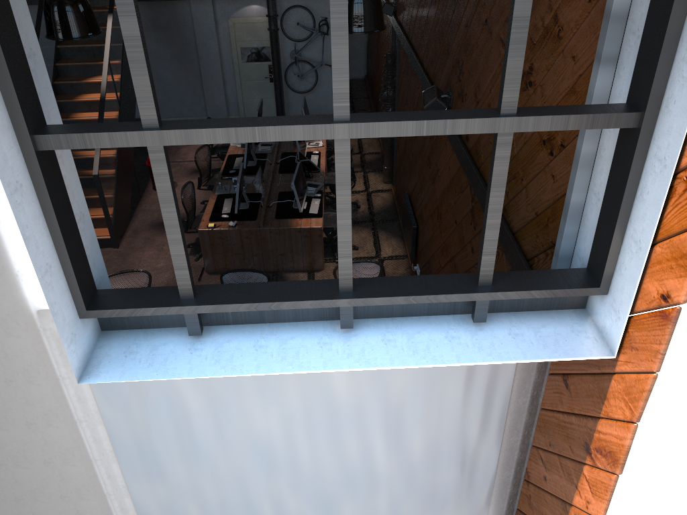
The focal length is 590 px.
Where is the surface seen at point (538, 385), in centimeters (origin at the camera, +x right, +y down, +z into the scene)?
(115, 76, 353)

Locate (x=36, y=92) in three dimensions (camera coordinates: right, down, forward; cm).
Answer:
(-113, -61, 219)

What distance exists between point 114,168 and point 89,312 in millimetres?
7455

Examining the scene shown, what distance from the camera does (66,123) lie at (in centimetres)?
979

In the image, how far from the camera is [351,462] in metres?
3.84

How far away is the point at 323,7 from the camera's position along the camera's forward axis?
40.8 ft

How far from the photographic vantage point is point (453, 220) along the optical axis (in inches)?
233

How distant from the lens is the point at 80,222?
8.68ft

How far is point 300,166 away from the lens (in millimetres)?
8790

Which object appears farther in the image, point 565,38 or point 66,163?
point 565,38

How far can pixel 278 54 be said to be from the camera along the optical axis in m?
12.6

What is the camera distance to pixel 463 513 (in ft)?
13.8

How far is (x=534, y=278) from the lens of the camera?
270 centimetres

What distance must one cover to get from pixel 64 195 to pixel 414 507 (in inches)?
122

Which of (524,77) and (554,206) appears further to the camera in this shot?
(524,77)

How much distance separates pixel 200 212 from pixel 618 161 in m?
8.62

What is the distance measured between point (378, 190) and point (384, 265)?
243cm

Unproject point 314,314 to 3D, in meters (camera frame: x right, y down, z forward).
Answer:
(-0.14, 0.27, 2.84)

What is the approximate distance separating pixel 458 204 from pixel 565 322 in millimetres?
2944

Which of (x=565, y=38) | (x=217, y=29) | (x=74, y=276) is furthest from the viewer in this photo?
(x=217, y=29)

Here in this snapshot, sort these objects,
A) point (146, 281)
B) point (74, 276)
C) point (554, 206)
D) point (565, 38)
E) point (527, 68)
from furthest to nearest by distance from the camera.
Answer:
point (146, 281) → point (527, 68) → point (554, 206) → point (565, 38) → point (74, 276)

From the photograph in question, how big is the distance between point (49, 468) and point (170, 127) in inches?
105

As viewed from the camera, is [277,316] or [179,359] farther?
[277,316]
